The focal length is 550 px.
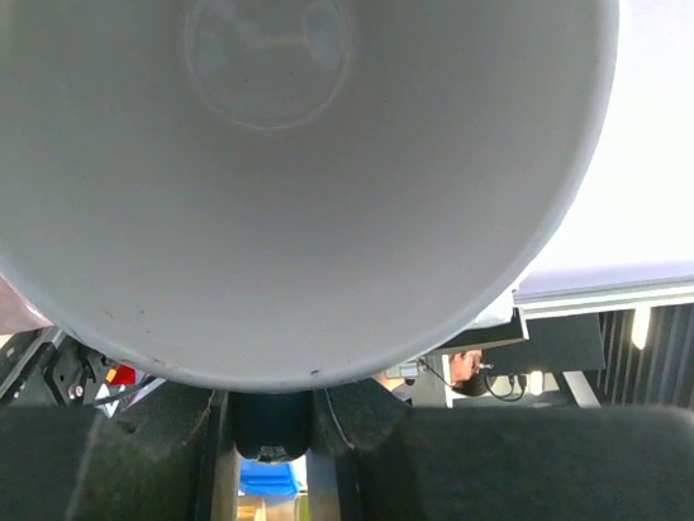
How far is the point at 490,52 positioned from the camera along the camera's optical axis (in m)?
0.095

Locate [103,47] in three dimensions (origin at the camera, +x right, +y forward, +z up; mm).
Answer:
(-47, 100, 41)

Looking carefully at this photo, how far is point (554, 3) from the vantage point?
82 millimetres

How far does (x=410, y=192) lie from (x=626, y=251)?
87.9cm

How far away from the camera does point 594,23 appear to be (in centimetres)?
7.8

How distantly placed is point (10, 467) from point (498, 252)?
7.2 centimetres

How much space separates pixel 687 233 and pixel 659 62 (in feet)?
0.901

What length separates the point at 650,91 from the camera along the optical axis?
749 millimetres

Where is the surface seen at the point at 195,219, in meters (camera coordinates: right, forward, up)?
(-0.030, 0.105, 0.008)

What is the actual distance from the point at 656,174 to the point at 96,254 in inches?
34.49

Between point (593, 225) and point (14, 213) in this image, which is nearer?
point (14, 213)

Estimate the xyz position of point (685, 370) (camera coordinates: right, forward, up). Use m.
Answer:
(1.827, 3.182, -0.598)

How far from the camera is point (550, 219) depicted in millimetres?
82

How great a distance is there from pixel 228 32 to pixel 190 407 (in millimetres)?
99

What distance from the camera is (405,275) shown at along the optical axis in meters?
0.095

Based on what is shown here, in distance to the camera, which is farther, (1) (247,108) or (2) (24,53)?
(1) (247,108)

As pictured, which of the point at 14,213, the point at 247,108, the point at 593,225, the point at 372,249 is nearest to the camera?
the point at 14,213

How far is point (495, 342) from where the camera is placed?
565mm

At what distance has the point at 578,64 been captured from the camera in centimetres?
8.1

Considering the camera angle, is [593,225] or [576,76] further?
[593,225]

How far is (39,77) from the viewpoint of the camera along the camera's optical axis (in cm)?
8.4

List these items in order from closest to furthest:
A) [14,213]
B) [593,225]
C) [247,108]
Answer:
[14,213] → [247,108] → [593,225]
